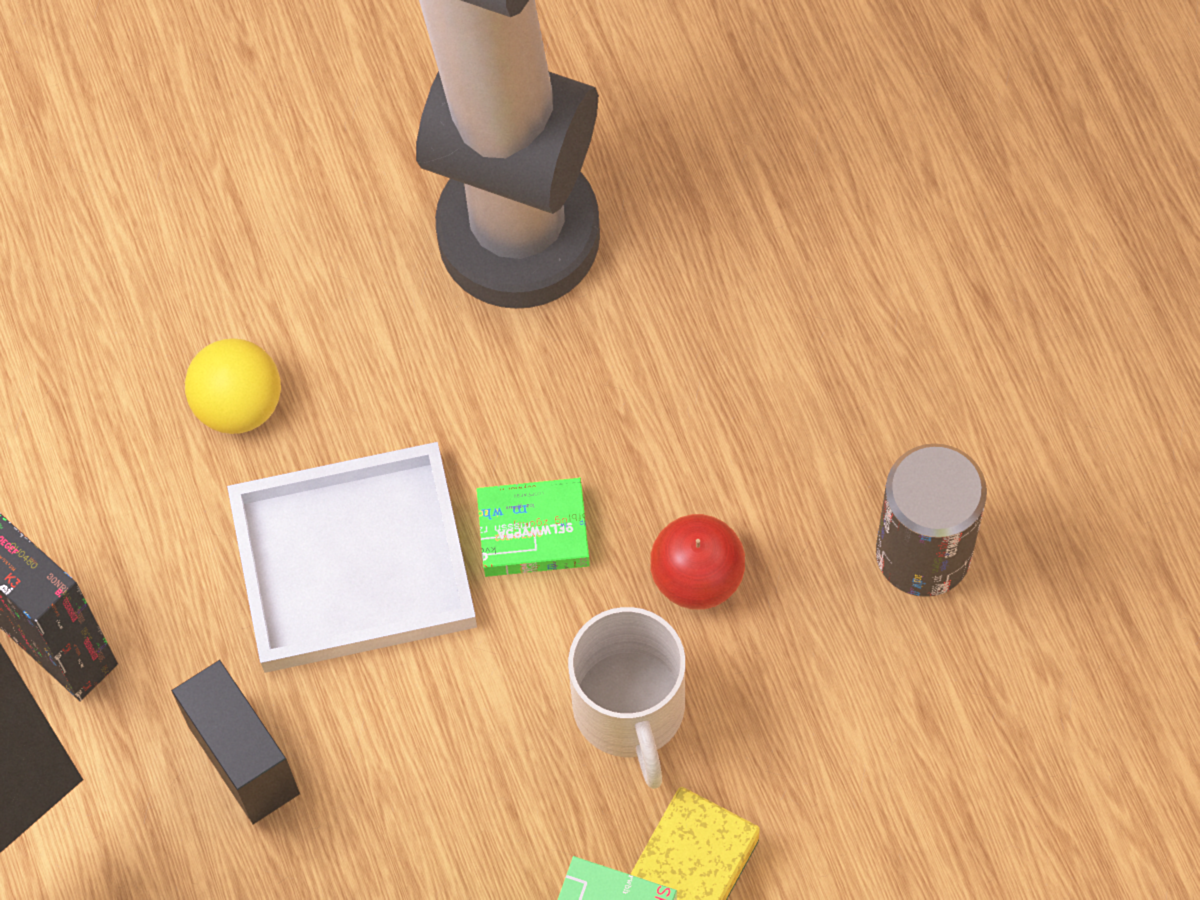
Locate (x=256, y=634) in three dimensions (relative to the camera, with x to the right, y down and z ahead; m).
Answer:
(-0.233, 0.125, 2.118)

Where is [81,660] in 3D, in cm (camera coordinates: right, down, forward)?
(-34.5, 14.0, 207.8)

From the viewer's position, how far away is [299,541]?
2.164 meters

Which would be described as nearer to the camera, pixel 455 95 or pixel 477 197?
pixel 455 95

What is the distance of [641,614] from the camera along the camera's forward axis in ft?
6.732

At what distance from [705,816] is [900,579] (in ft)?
0.704

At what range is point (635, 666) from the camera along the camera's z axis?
6.963ft

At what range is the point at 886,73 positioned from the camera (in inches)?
90.54

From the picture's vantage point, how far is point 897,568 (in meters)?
2.107

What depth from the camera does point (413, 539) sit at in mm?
2163

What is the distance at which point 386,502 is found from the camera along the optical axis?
2.174 meters

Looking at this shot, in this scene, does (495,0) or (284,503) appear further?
(284,503)

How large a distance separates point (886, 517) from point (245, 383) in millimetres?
450

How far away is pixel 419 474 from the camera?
2.182m

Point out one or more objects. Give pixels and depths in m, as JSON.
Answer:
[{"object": "box", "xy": [236, 741], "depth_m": 2.026}, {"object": "tray", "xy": [351, 557], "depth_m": 2.159}]

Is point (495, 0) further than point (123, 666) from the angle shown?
No

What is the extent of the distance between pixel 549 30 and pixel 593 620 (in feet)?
1.655

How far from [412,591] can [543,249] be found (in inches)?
10.33
